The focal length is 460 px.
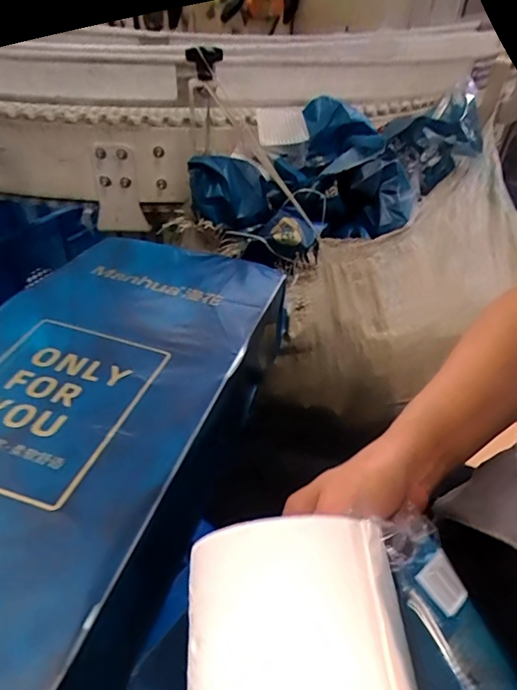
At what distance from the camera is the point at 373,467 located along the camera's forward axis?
0.951ft

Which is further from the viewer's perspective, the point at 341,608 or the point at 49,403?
the point at 49,403

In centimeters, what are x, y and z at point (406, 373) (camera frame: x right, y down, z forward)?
(20.1, 3.9, 62.6)

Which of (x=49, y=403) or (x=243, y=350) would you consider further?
(x=243, y=350)

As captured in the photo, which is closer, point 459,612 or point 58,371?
point 459,612

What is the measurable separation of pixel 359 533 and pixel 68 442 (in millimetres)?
193

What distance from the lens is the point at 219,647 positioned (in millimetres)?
211

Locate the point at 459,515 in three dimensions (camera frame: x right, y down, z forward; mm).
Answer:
(141, 119, 322)

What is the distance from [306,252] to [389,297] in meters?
0.137

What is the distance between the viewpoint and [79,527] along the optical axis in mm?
260

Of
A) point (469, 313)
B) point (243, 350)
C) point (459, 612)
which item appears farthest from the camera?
point (469, 313)

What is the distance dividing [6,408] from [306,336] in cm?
36.4

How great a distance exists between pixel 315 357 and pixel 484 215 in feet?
1.160

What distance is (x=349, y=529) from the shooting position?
0.773 feet

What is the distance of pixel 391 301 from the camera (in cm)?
61.7

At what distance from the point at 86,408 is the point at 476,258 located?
58.0 centimetres

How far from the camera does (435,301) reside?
632 mm

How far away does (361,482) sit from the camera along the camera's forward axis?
0.285 m

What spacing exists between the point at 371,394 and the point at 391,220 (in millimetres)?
238

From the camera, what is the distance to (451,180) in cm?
72.1

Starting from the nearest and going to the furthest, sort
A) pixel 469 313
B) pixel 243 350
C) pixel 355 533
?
pixel 355 533, pixel 243 350, pixel 469 313

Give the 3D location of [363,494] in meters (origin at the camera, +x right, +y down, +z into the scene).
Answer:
(0.064, 0.091, 0.282)

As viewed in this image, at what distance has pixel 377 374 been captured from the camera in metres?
0.625
